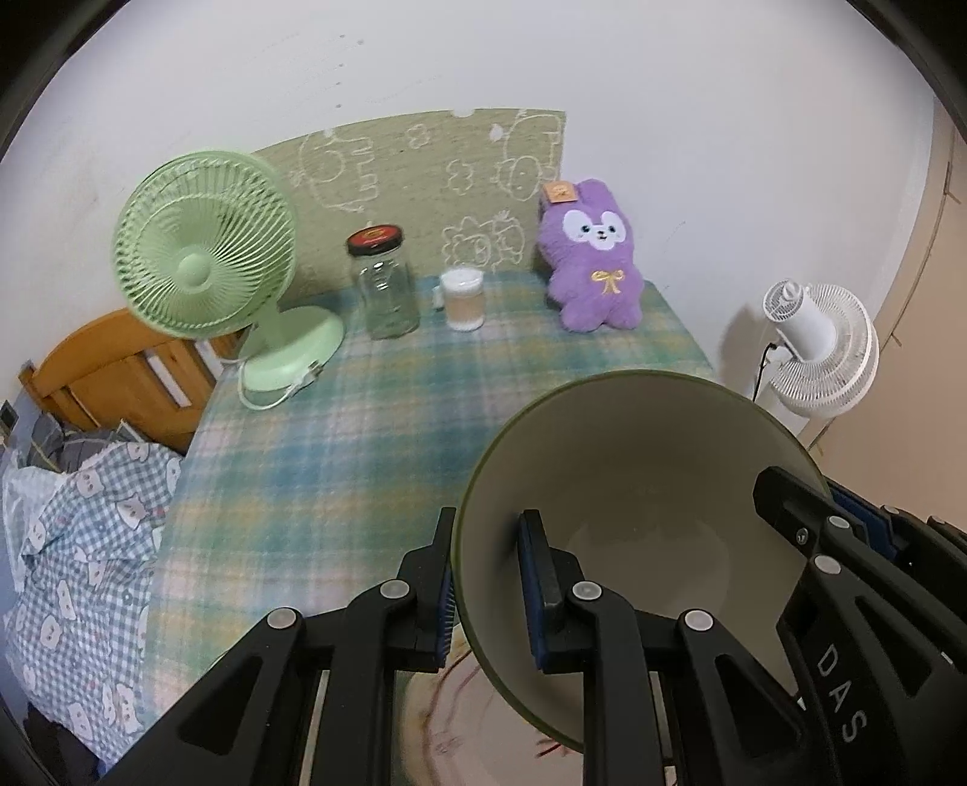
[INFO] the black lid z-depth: 0.387 m
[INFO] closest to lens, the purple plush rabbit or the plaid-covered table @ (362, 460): The plaid-covered table
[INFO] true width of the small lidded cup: 0.053 m
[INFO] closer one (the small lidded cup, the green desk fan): The green desk fan
